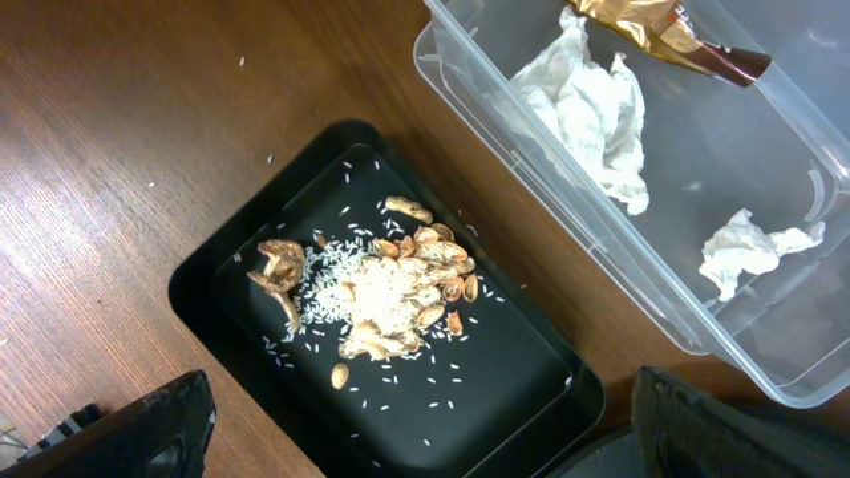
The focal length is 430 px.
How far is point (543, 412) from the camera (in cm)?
33.0
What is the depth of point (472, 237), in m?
0.32
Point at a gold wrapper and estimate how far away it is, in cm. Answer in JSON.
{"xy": [651, 20], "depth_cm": 29.1}
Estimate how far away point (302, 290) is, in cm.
33.0
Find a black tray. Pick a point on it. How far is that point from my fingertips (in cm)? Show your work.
Where the fingertips would meet: at (421, 393), depth ≈ 9.5 cm
Black tray: at (526, 398), depth ≈ 33.2 cm
Forward = object depth - fingertip depth = 33.2 - 9.5 = 23.7 cm
Right of the fingertips ≈ 7.9 cm
Down from the fingertips ≈ 8.9 cm
Total distance = √(forward² + right² + down²) = √(23.7² + 7.9² + 8.9²) = 26.5 cm
